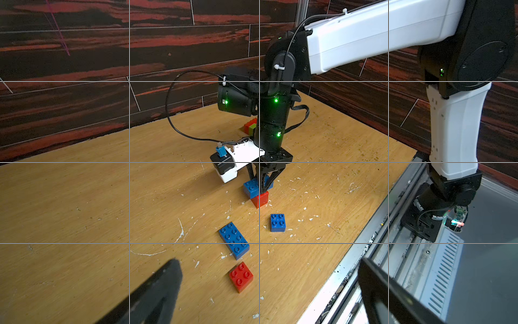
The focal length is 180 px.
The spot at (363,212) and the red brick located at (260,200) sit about 266 millimetres from each other.
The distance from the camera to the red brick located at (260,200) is 427 millimetres.
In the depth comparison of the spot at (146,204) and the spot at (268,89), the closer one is the spot at (268,89).
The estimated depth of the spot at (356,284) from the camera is 350 millimetres.
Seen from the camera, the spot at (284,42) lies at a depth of 250 millimetres.
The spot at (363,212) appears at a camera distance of 463 millimetres.
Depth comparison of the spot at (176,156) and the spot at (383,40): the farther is the spot at (176,156).
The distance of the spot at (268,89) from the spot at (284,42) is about 62 millimetres.
